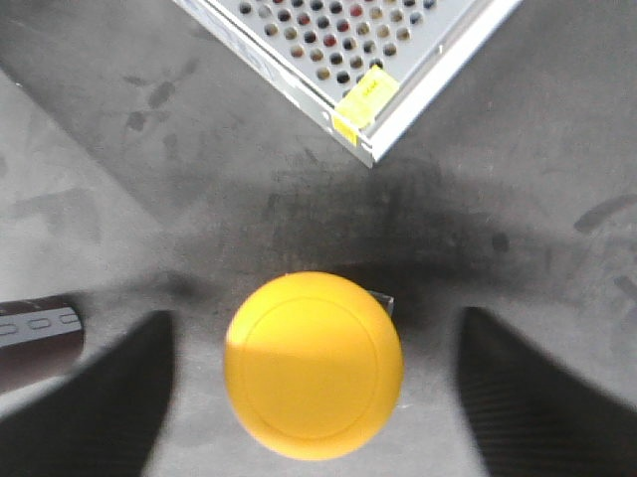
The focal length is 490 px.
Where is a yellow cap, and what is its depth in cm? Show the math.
Location: (315, 358)
Endpoints: (225, 366), (402, 366)
Apparent size = 402 − 225 = 177 px
True size ≈ 4.1 cm
Distance = focal length × true size ÷ apparent size = 490 × 4.1 ÷ 177 = 11.4 cm
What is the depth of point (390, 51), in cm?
15.7
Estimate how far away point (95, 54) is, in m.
0.207
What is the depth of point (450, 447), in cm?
17.7
